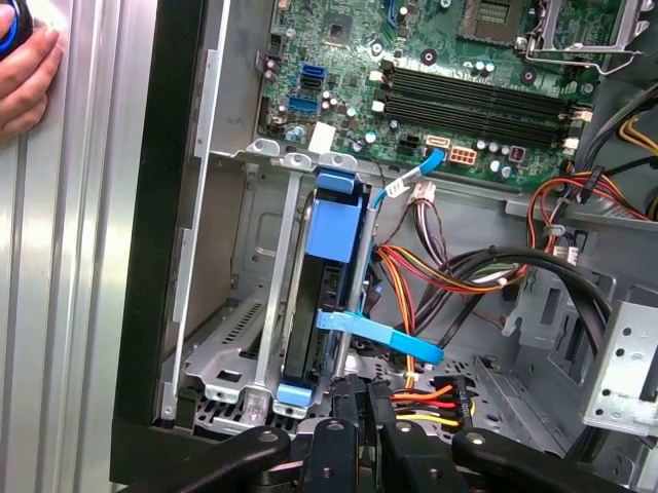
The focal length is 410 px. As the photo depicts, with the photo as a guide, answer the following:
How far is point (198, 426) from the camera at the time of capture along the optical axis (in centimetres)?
19.8

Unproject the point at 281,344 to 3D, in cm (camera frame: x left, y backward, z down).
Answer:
(2.4, -20.7, 4.7)

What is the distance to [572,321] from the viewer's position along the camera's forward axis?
13.04 inches

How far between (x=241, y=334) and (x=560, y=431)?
0.216m

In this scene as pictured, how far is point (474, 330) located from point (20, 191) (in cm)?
41.9

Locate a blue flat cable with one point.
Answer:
[378, 337]

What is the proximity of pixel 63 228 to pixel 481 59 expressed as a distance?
0.379 m

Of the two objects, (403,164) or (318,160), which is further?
(403,164)

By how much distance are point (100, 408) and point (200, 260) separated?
244 mm

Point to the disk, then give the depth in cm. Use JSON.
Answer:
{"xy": [314, 308], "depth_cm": 19.8}

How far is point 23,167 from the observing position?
0.355 m

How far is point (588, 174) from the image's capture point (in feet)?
0.924

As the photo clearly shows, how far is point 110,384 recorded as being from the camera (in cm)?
38.6

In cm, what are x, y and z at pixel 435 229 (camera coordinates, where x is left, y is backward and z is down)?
(-8.7, -33.2, -1.8)

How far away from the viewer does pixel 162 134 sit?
6.67 inches

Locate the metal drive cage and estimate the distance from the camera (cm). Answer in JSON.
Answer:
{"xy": [231, 339], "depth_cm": 25.7}

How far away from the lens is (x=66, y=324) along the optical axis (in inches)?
14.83

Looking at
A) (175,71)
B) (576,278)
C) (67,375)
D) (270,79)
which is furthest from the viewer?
(67,375)

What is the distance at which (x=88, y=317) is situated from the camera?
14.75 inches

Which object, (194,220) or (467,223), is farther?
(467,223)
